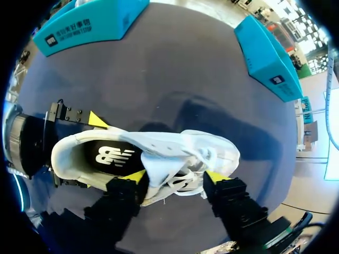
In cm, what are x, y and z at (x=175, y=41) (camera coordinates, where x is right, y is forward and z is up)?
(-0.5, 22.5, 23.3)

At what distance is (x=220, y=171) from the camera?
0.16m

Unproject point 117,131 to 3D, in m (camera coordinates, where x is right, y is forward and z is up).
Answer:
(-0.107, 0.178, -0.001)

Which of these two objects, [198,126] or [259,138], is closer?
[198,126]

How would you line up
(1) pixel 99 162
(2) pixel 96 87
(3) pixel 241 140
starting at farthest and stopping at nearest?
(3) pixel 241 140 > (2) pixel 96 87 > (1) pixel 99 162

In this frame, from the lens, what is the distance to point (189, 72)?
227mm

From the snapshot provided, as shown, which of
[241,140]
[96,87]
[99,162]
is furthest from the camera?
[241,140]

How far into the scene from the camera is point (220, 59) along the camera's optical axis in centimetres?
26.0

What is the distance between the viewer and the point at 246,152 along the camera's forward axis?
260mm

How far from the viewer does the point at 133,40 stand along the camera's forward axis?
19.6 centimetres

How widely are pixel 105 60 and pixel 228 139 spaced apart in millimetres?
344

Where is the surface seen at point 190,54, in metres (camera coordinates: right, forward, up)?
(0.034, 0.233, 0.192)

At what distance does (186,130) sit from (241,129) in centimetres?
15.9

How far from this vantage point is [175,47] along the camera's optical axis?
223mm

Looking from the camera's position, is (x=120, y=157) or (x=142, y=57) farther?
(x=142, y=57)

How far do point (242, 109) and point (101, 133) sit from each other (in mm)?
313

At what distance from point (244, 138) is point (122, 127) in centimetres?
29.0

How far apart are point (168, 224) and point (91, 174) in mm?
203

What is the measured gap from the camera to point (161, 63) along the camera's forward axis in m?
0.21

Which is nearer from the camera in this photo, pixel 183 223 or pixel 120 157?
pixel 120 157

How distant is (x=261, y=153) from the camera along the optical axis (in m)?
0.28

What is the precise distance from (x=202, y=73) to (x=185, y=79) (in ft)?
0.16

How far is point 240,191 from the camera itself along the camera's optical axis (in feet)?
0.22
